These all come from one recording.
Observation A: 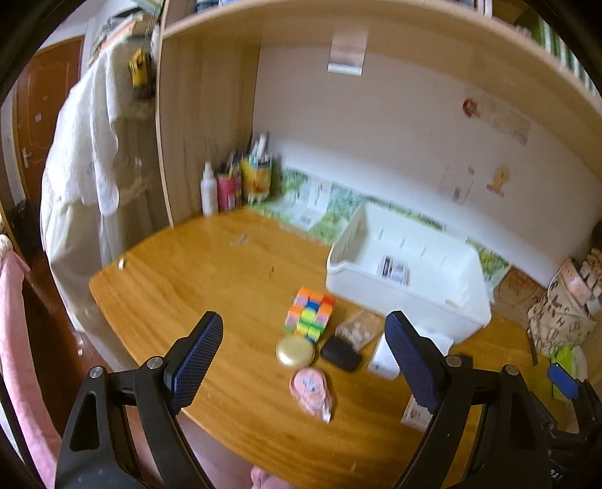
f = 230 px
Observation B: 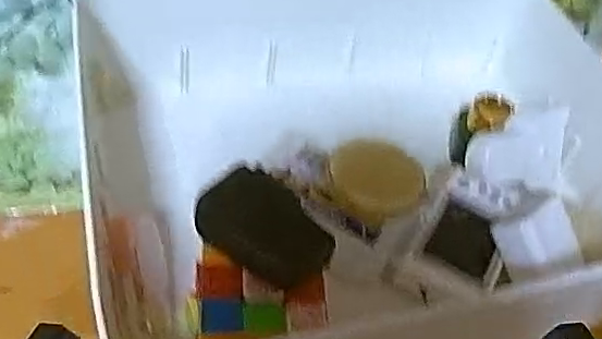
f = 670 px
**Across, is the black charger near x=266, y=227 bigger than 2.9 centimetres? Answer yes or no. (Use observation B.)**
yes

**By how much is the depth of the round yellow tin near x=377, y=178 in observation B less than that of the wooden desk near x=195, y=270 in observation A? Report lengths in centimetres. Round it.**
7

